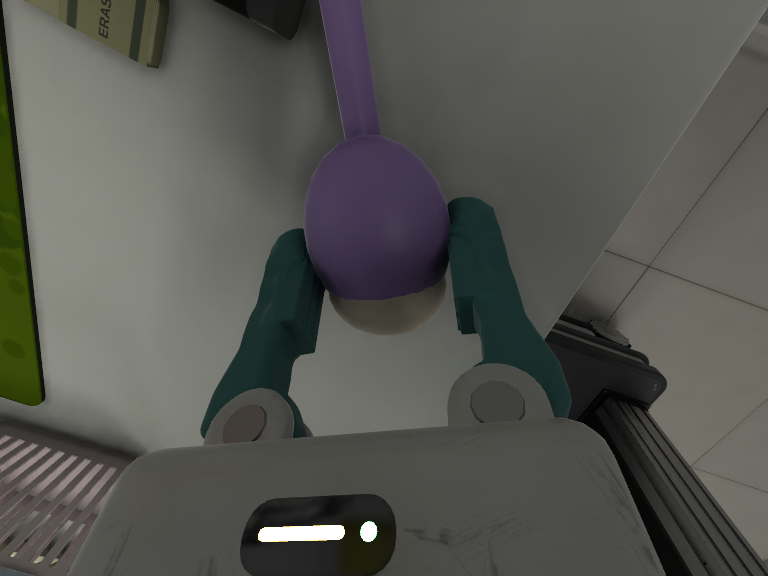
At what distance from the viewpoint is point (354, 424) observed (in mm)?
220

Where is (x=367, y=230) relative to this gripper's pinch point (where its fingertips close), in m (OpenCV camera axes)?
(-0.004, 0.000, -0.027)

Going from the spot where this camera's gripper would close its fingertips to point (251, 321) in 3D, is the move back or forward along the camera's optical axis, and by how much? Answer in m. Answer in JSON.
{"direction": "back", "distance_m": 0.025}

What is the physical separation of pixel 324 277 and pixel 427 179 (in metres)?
0.042

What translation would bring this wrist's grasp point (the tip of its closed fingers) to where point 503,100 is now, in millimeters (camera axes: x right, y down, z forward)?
(47, -57, 14)

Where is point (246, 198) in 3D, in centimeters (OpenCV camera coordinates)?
(-6.3, -4.1, 16.3)

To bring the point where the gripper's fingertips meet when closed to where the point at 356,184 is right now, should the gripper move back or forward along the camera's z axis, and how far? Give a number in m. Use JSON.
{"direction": "back", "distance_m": 0.029}

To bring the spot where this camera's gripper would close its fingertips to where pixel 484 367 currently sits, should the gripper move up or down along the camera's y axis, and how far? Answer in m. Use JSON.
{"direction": "down", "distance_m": 0.031}

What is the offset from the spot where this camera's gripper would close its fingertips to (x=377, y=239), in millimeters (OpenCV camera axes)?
(-1, 2, -26)

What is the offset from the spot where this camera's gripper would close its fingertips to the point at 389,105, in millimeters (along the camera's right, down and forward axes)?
(3, -57, 18)

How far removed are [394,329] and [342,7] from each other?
0.088 metres

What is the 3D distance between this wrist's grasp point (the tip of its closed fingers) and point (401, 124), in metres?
0.055

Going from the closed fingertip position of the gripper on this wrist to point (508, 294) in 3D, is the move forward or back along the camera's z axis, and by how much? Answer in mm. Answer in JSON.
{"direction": "back", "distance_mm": 39}

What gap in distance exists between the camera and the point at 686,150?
2.745 feet

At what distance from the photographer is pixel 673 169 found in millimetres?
857

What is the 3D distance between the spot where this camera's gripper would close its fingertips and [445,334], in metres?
0.081

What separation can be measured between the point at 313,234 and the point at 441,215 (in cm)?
3.7

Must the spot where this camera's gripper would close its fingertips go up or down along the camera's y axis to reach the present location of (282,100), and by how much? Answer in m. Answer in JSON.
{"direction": "up", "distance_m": 0.061}

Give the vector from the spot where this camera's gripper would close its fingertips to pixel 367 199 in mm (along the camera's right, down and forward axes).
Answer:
(-4, -8, -29)

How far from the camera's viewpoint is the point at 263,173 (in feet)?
0.515
